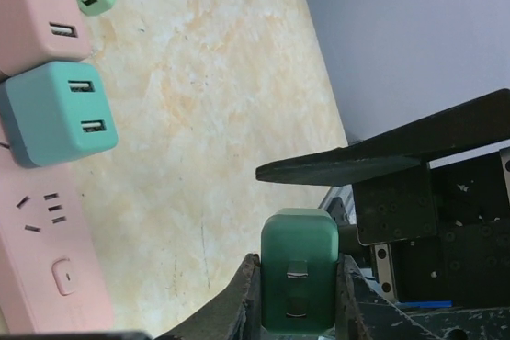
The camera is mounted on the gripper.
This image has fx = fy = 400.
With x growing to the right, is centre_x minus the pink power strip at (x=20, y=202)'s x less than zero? no
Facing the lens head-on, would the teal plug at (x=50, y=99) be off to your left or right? right
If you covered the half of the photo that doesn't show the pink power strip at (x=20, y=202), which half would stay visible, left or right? left
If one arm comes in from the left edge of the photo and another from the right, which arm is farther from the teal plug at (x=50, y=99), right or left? right
